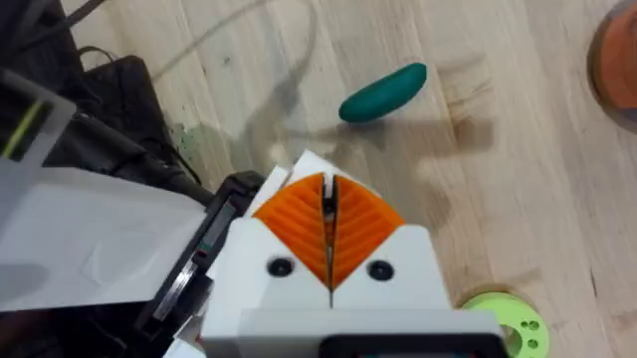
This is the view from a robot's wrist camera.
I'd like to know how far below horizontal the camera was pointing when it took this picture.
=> 80 degrees
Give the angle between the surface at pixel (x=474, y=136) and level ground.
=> 0 degrees
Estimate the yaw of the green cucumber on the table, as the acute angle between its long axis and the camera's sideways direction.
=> 26 degrees
